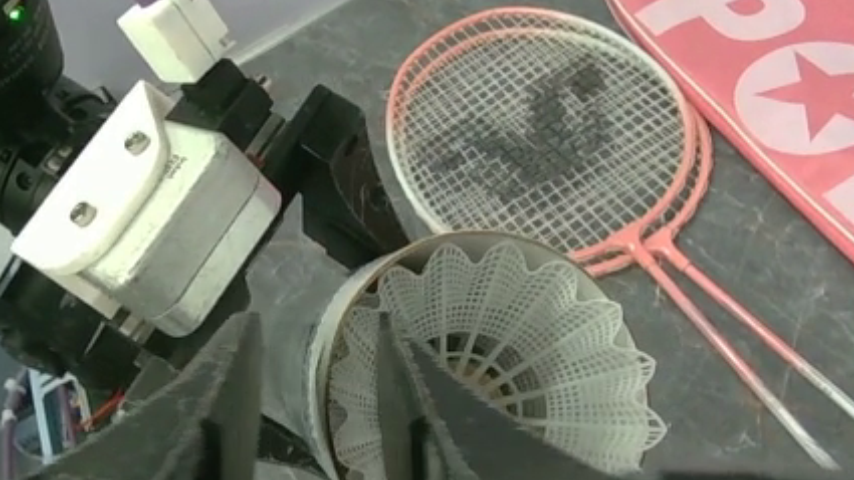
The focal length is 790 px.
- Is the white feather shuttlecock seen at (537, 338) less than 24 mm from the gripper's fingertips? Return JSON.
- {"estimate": false}
